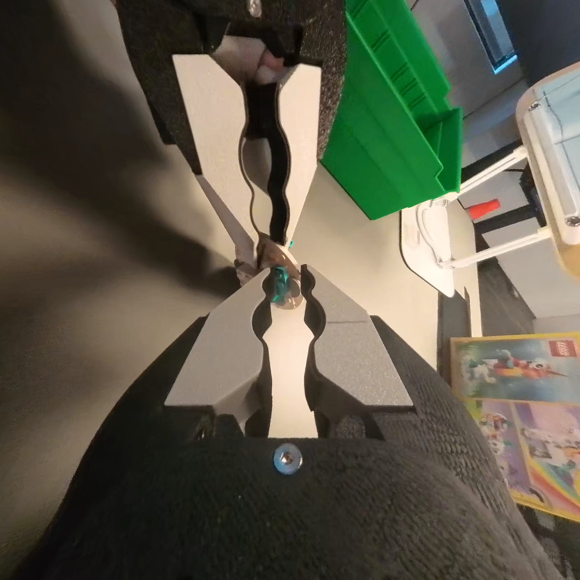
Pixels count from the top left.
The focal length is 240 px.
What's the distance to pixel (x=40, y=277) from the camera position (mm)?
126mm.

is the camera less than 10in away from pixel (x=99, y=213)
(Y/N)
Y.

